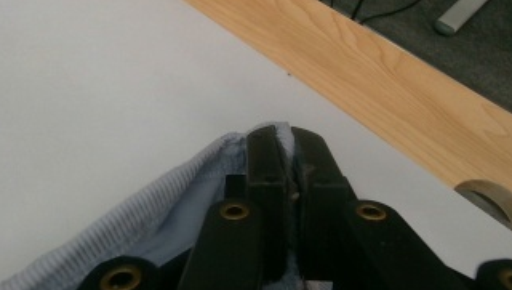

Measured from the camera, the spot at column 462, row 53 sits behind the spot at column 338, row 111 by 927 mm.
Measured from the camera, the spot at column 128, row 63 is 243 mm away.
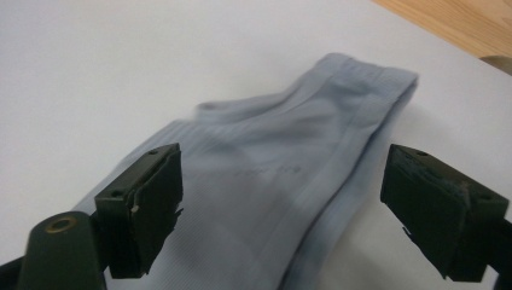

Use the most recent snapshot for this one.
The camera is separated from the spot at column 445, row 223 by 67 mm.
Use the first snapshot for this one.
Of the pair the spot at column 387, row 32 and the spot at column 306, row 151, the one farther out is the spot at column 387, row 32.
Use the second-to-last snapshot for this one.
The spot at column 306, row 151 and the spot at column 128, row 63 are 190 mm apart.
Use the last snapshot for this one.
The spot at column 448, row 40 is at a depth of 216 mm.
